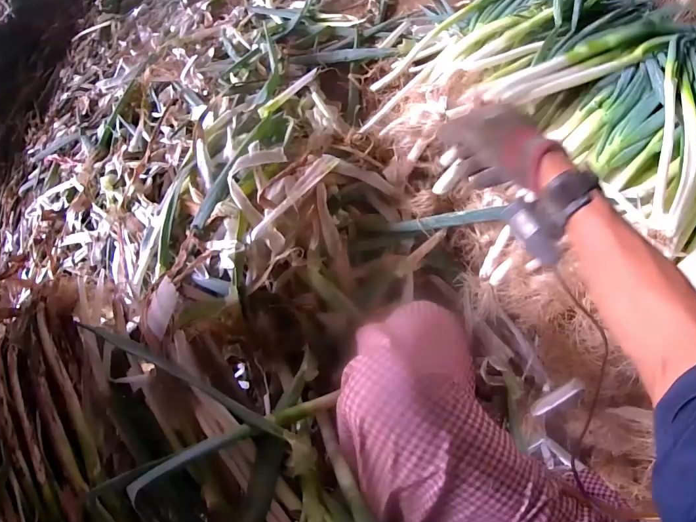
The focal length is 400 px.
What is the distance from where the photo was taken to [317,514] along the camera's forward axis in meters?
0.443

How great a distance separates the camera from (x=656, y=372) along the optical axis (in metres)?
0.220

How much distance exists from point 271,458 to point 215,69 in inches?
39.38

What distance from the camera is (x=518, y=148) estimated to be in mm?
331

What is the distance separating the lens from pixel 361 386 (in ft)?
1.174

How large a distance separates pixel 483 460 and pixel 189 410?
1.334 ft

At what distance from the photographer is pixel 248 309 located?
70.1 centimetres

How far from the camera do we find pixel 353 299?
30.27 inches

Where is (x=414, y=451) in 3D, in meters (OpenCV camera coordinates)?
(0.052, 0.172, 0.333)

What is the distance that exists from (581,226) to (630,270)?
0.209 feet

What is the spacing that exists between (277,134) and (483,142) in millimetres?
580

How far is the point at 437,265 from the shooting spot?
79.8 cm

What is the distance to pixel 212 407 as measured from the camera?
51.7cm

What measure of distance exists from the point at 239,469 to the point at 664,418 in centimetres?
50.2

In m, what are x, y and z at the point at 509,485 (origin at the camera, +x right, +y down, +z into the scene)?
(0.147, 0.225, 0.330)

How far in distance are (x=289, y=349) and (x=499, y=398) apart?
0.431m

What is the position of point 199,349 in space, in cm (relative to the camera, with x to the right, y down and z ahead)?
(-22.6, 12.1, 55.7)

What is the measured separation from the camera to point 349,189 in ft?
2.718
